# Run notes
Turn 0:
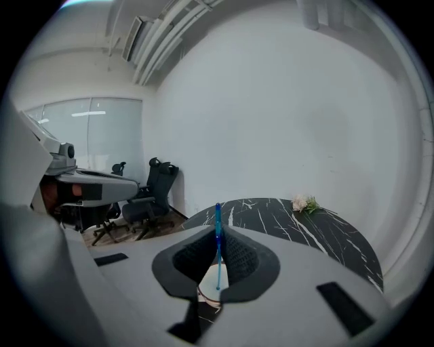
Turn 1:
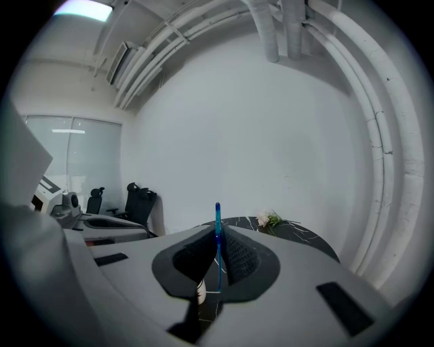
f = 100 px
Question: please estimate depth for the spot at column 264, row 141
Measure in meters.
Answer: 0.70 meters.

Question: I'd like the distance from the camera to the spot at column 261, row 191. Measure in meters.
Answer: 0.73 meters.

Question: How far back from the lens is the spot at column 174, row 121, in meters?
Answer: 1.14 meters.

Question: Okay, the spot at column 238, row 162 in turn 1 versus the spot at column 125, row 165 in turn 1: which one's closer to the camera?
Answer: The spot at column 238, row 162 in turn 1.

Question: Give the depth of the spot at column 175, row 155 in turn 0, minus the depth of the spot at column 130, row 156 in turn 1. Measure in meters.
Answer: -0.39 meters.

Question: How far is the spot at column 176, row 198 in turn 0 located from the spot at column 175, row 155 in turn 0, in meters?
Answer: 0.73 meters.

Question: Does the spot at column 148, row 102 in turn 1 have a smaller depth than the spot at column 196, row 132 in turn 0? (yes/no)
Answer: No.

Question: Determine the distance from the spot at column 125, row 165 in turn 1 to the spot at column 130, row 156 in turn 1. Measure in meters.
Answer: 0.22 meters.

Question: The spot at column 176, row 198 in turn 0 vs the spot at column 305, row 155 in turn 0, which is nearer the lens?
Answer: The spot at column 305, row 155 in turn 0.

